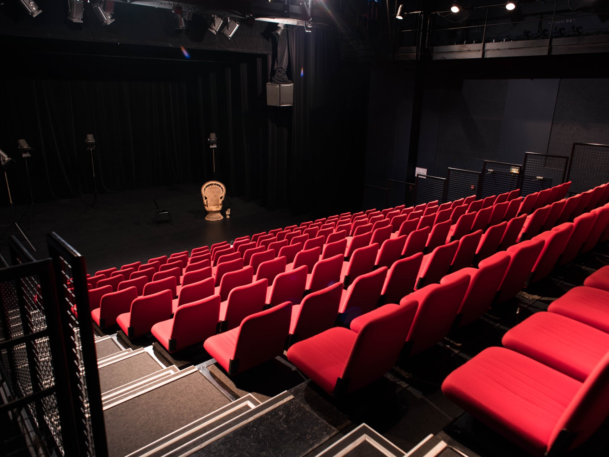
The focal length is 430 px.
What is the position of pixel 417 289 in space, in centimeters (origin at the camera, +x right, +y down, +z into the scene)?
(96, 52, 366)

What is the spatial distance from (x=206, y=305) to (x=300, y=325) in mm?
746

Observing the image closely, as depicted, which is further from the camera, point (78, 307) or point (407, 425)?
point (407, 425)

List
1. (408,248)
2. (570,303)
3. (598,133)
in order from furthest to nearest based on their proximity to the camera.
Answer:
1. (598,133)
2. (408,248)
3. (570,303)

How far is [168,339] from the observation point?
3084 mm

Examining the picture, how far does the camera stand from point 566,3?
345 inches

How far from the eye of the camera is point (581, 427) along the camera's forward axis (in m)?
1.55

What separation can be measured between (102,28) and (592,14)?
9.15 meters

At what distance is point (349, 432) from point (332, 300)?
0.99m

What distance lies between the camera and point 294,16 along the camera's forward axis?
8.11 m

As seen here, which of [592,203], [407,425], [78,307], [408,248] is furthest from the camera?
[592,203]

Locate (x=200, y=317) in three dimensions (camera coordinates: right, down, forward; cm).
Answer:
(-75, 64, 306)

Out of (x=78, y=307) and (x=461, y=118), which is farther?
(x=461, y=118)

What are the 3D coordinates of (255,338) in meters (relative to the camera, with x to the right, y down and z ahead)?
(-0.28, 0.63, 2.45)

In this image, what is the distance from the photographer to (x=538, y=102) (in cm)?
959

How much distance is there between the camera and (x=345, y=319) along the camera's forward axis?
3.19 meters

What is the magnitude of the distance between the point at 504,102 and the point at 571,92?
1351 millimetres

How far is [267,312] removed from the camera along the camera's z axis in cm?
242

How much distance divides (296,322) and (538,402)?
139cm

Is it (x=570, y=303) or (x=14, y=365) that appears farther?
(x=570, y=303)

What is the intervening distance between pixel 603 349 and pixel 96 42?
8480 mm

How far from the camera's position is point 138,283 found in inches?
192

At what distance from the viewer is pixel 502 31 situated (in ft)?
32.1
